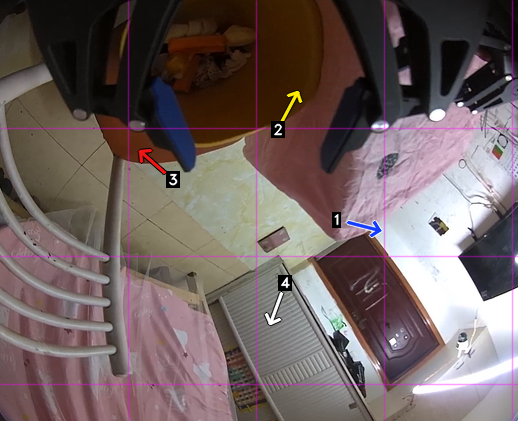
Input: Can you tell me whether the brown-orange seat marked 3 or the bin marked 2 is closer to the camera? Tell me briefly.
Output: Going with the bin.
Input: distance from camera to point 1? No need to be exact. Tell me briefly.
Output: Estimated at 2.5 metres.
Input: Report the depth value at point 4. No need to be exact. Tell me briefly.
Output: Maybe 1.8 metres.
